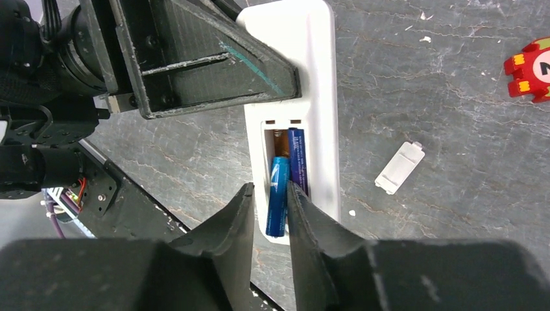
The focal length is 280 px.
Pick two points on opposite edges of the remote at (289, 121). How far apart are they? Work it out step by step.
Physical size ~ 4.8 cm
Endpoints: (245, 125), (337, 118)
Apparent size = sqrt((337 - 245)**2 + (125 - 118)**2) = 92 px
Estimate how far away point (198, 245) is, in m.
0.069
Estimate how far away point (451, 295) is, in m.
0.030
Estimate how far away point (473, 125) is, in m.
0.278
